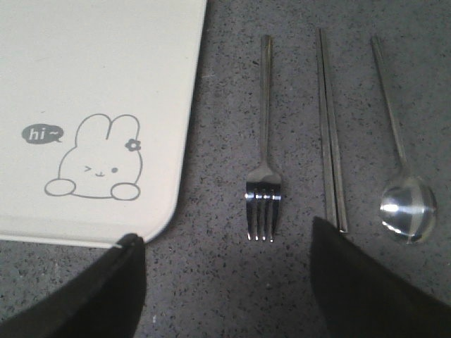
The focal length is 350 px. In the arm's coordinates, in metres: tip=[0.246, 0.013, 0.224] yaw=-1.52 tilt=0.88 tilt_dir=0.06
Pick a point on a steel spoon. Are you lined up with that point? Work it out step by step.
Steel spoon: pixel (407, 202)
Going straight down, the gripper lands at: (235, 303)
Offset right in the picture ≈ 0.119 m
Offset up in the picture ≈ 0.063 m
Picture right, in the arm's axes = (cos(yaw), sin(yaw)) = (cos(-1.52), sin(-1.52)) = (0.051, -0.999)
Picture up, in the arm's axes = (-sin(yaw), cos(yaw)) = (0.999, 0.051)
Move = offset right × picture right + offset up × picture up = 0.119 × (0.051, -0.999) + 0.063 × (0.999, 0.051) = (0.069, -0.116) m
Goal = tip + move = (0.246, 0.013) + (0.069, -0.116) = (0.315, -0.103) m
Length of the move = √(0.069² + (-0.116)²) = 0.135 m
Lined up (within 0.02 m)? 0.135 ≥ 0.02, so no
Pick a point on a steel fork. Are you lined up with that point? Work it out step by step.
Steel fork: pixel (262, 195)
Going straight down, the gripper lands at: (235, 303)
Offset right in the picture ≈ 0.021 m
Offset up in the picture ≈ 0.068 m
Picture right, in the arm's axes = (cos(yaw), sin(yaw)) = (cos(-1.52), sin(-1.52)) = (0.051, -0.999)
Picture up, in the arm's axes = (-sin(yaw), cos(yaw)) = (0.999, 0.051)
Move = offset right × picture right + offset up × picture up = 0.021 × (0.051, -0.999) + 0.068 × (0.999, 0.051) = (0.069, -0.018) m
Goal = tip + move = (0.246, 0.013) + (0.069, -0.018) = (0.315, -0.005) m
Length of the move = √(0.069² + (-0.018)²) = 0.071 m
Lined up (within 0.02 m)? 0.071 ≥ 0.02, so no
